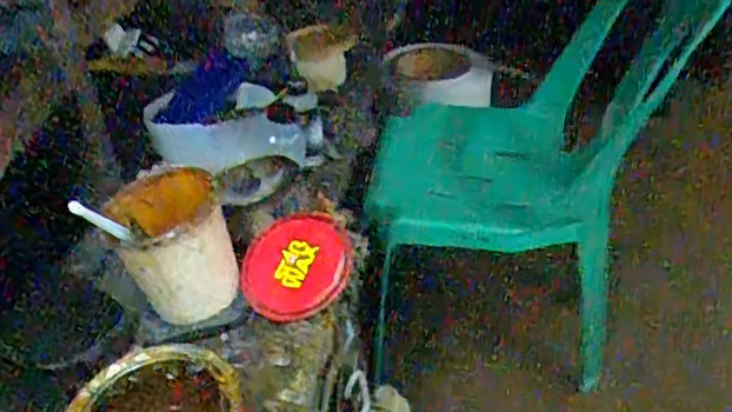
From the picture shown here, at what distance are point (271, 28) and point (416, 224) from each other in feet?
1.099

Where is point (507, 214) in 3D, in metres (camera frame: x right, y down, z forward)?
(0.186, 0.012, 0.888)

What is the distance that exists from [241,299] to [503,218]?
441 mm

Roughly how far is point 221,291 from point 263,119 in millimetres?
242

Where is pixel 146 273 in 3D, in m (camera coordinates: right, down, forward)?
(-0.167, 0.052, 0.517)

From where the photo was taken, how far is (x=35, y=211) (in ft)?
1.723

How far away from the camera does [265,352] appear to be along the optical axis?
1.758 ft

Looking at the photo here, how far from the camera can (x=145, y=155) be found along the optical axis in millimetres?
782

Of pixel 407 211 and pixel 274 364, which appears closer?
pixel 274 364

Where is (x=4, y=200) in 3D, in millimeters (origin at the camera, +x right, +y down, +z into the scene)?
(-272, -4, 510)

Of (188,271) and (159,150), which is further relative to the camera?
(159,150)

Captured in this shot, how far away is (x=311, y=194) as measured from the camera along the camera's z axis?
639 millimetres

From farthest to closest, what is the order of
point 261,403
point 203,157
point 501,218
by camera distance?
point 501,218 → point 203,157 → point 261,403

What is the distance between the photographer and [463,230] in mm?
957

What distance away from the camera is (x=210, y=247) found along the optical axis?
1.748 feet

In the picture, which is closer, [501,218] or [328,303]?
[328,303]

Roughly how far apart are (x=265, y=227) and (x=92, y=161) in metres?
0.155

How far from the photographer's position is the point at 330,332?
0.542m

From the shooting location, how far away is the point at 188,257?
0.521 meters

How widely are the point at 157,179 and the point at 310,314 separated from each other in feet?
0.553

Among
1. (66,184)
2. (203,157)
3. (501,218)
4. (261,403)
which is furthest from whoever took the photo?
(501,218)

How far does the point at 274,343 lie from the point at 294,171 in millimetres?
191

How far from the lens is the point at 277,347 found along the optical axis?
1.765 feet
